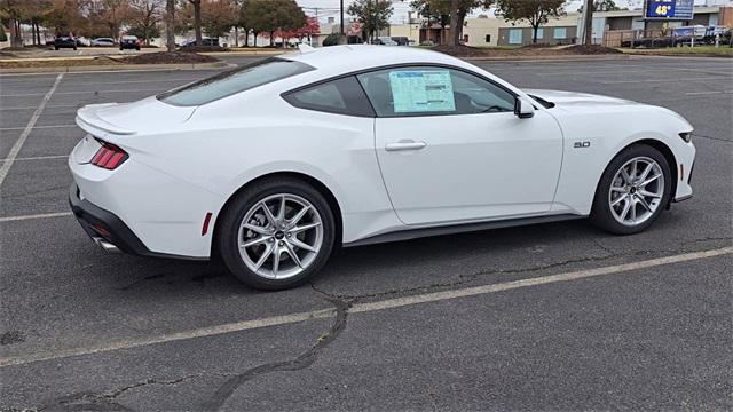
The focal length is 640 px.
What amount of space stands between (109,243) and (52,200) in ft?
9.35

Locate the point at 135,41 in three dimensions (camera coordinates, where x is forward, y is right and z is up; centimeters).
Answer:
(5509, -1988, 1416)

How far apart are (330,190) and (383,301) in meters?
0.78

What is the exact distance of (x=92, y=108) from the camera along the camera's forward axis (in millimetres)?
4676

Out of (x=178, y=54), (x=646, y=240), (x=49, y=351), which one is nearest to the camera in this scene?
(x=49, y=351)

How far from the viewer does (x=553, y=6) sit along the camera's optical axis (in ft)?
156

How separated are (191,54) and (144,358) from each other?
25088mm

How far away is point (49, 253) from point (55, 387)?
205cm

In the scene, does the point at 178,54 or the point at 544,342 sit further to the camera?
the point at 178,54

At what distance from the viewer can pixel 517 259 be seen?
15.4ft

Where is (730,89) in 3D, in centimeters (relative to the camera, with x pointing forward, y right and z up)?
(1627, 925, 296)

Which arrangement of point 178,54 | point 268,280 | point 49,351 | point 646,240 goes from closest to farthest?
point 49,351
point 268,280
point 646,240
point 178,54

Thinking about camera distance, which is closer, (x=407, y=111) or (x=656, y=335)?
(x=656, y=335)

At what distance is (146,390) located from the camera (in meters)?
3.03

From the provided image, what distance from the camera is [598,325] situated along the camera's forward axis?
3674 millimetres

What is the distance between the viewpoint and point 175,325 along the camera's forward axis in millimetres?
3688

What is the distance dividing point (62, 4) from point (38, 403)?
59.8m

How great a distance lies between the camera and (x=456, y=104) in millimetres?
4500

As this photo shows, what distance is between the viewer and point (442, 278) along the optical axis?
14.3 feet

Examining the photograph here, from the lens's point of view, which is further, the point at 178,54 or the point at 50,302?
the point at 178,54

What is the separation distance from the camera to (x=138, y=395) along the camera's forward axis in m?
2.99

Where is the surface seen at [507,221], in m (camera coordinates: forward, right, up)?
(4.73, 1.05, -0.11)

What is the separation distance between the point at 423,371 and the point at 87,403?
1582 mm
